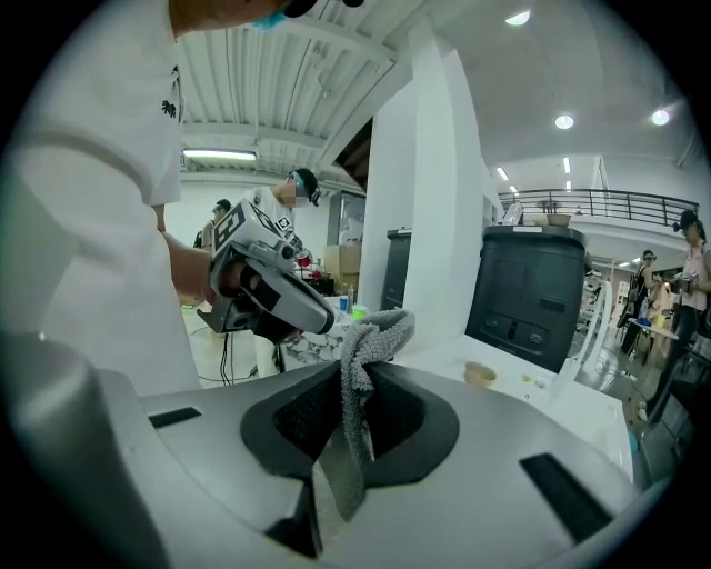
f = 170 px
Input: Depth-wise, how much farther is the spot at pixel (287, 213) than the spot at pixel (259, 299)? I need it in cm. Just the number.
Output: 90.8
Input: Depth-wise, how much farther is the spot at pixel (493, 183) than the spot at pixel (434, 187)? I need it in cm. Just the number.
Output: 157.0
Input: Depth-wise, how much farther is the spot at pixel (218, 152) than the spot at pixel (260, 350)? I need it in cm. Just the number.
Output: 78.0
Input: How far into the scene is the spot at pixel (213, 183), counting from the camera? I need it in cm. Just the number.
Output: 240.1
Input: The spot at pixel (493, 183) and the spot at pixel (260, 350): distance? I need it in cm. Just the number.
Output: 380.9
